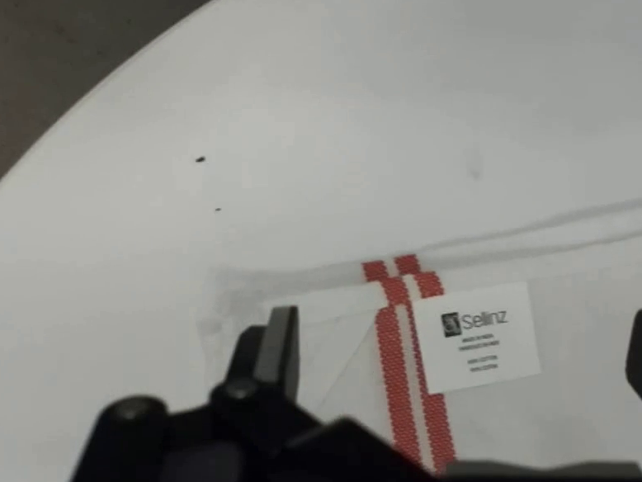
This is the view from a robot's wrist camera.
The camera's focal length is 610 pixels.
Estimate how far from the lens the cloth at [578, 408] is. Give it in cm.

Roughly 26.6 cm

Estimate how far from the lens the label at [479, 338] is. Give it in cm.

Roughly 26.4 cm

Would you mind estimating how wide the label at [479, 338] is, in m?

Roughly 0.051 m

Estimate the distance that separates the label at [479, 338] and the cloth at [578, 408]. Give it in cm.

Roughly 5.3 cm

